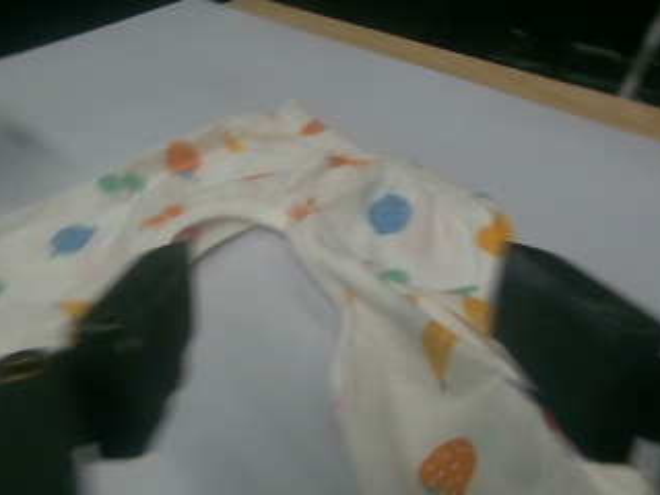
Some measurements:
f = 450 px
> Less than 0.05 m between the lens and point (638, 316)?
nope
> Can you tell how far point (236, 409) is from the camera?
It's 0.196 m away.
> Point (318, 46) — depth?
0.485 m, roughly.
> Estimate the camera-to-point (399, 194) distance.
The camera is 0.286 m from point (399, 194).
